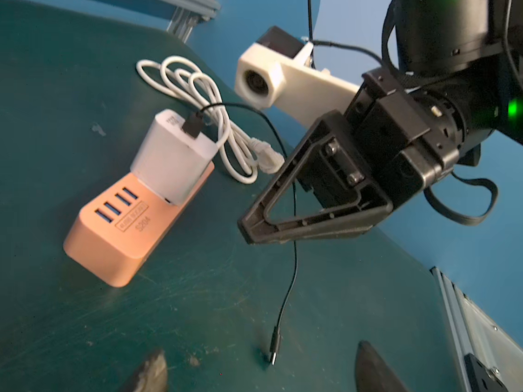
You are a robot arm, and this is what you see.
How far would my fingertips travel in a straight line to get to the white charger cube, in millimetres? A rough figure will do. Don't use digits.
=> one hundred fifty-nine millimetres
